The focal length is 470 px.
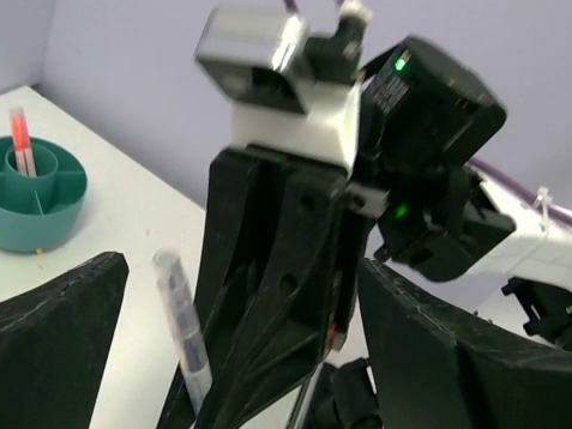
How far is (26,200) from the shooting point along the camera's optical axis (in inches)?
22.98

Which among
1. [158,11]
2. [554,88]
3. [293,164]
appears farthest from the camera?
[158,11]

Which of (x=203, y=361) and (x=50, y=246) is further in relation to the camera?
(x=50, y=246)

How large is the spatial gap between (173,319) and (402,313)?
0.085 meters

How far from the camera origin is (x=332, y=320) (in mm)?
234

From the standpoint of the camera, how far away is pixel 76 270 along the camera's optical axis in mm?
125

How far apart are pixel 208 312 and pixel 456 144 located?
16.6cm

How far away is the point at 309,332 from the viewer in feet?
0.719

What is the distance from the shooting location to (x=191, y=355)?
0.169m

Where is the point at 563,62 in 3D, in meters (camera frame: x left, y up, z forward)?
(-0.348, 0.191, 0.608)

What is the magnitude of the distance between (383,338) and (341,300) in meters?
0.116

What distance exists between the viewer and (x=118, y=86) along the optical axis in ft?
2.746

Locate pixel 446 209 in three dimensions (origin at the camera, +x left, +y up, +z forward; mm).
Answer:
(-96, 3, 289)

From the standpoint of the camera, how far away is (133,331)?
2.060 ft

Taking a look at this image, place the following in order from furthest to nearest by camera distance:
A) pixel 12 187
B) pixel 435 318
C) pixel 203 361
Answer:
pixel 12 187, pixel 203 361, pixel 435 318

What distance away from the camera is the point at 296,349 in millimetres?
215

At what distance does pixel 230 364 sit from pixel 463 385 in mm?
129

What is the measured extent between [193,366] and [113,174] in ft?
2.281

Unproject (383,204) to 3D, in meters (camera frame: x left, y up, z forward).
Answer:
(-0.042, 0.004, 0.209)

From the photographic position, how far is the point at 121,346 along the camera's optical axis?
60.3cm

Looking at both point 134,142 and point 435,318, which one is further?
point 134,142

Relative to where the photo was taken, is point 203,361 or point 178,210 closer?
point 203,361

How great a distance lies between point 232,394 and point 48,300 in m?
0.106
